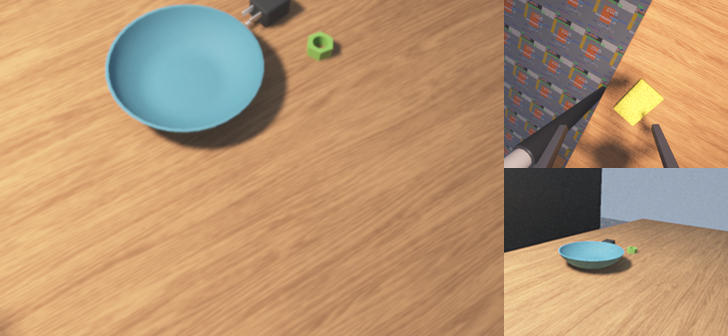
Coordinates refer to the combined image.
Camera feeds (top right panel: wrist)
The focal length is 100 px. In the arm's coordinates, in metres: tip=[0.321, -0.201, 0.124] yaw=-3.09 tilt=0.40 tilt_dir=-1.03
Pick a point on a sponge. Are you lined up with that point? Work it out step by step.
Sponge: pixel (638, 101)
Where the gripper would land: (622, 97)
Error right in the image ≈ 0.036 m
Error up in the image ≈ 0.001 m
Image right, in the arm's axes = (cos(yaw), sin(yaw)) = (cos(-3.09), sin(-3.09)) = (-0.999, -0.052)
Image up, in the arm's axes = (-sin(yaw), cos(yaw)) = (0.052, -0.999)
Move = error right × image right + error up × image up = 0.036 × (-0.999, -0.052) + 0.001 × (0.052, -0.999) = (-0.036, -0.003) m
Target = tip + move = (0.321, -0.201) + (-0.036, -0.003) = (0.285, -0.204) m
Length of the move = √((-0.036)² + (-0.003)²) = 0.036 m
Lined up (within 0.02 m)? 0.036 ≥ 0.02, so no
